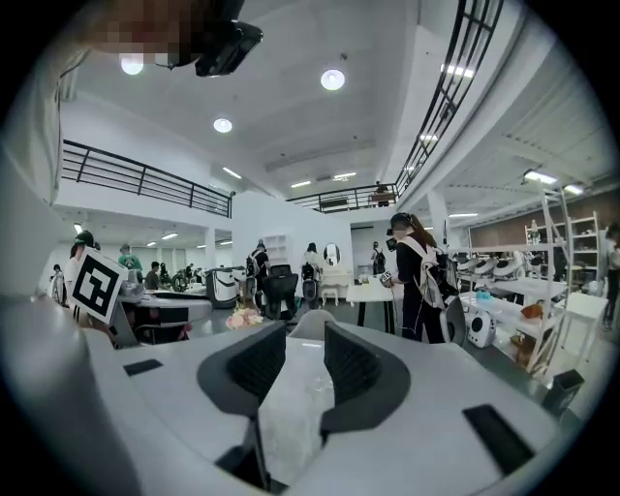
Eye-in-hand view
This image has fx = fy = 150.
Between point (x=365, y=153) and point (x=321, y=245), which is nearer the lens?
1) point (x=365, y=153)
2) point (x=321, y=245)
-> 2
camera to point (x=267, y=159) longer than camera to point (x=363, y=121)?
1) No
2) Yes
-> 2
Which is farther from the spot the photo was taken from, point (x=244, y=174) or point (x=204, y=222)?
1) point (x=244, y=174)
2) point (x=204, y=222)
-> 1
Where along the depth axis is point (x=405, y=237), counting from the camera?
1) 0.23 m
2) 1.07 m
3) 0.50 m
4) 2.30 m
-> 2
Quick check: how far is point (x=244, y=174) from point (x=267, y=159)?
1) 1.29 m
2) 2.49 m
3) 4.82 m
-> 1
